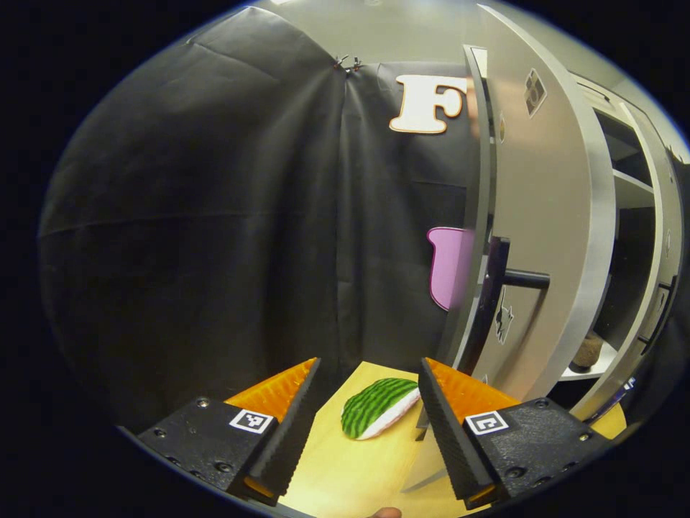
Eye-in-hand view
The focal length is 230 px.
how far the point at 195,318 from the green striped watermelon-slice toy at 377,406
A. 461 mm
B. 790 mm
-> A
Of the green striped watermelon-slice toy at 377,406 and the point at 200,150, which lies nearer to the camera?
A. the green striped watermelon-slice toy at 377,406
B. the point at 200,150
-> B
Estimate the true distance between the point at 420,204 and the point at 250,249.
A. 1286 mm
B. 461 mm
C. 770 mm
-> B
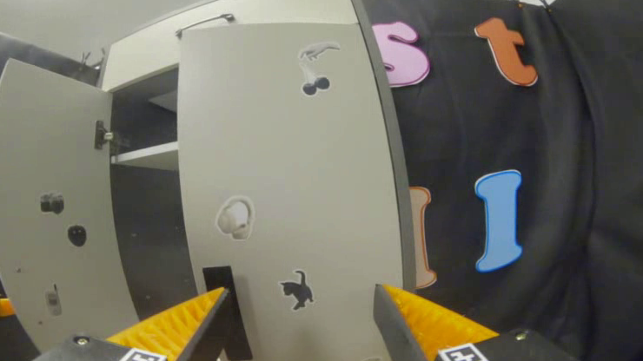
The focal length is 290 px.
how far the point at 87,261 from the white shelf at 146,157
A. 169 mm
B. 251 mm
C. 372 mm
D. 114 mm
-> B
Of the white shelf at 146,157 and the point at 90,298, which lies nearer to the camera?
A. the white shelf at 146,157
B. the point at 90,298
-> B
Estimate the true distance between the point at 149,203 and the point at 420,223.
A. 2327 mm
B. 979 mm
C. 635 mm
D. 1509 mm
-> C
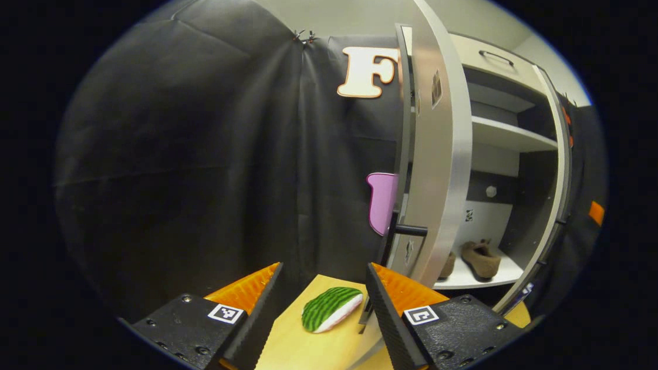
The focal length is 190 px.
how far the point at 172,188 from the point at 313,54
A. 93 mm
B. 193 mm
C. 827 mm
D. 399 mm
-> C
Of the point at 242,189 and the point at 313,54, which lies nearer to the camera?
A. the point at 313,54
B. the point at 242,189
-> B
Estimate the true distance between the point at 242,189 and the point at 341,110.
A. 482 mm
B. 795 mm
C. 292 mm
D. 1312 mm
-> A
